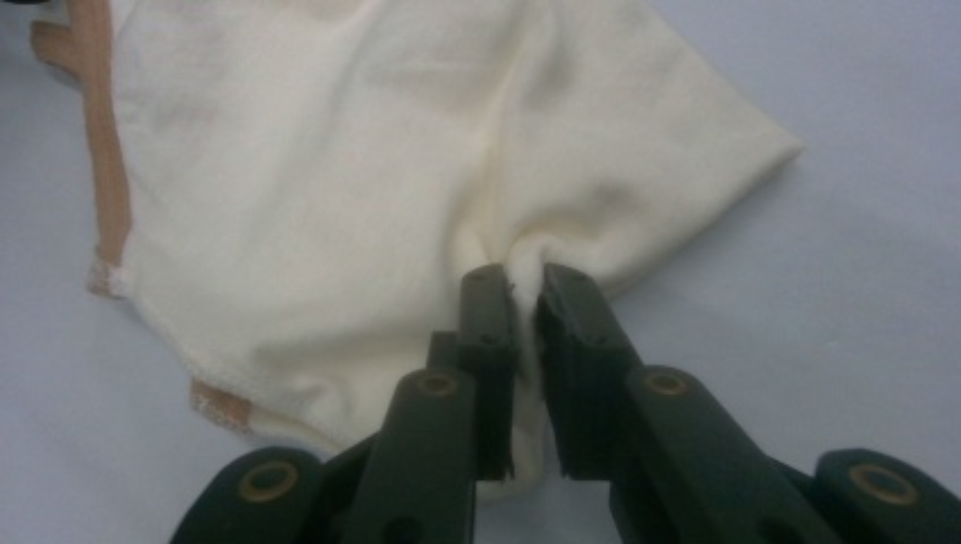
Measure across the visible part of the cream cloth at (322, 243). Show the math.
True size: about 12.4 cm
Edges: (128, 243), (678, 243)
Apparent size = 678 - 128 = 550 px
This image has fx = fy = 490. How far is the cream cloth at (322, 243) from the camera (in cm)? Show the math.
Distance from the camera = focal length * true size / apparent size = 490 * 12.4 / 550 = 11.0 cm
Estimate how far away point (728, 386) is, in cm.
11.0
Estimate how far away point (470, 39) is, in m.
0.112
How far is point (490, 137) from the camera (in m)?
0.109
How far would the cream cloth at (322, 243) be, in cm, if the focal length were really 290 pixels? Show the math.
Distance from the camera = focal length * true size / apparent size = 290 * 12.4 / 550 = 6.5 cm
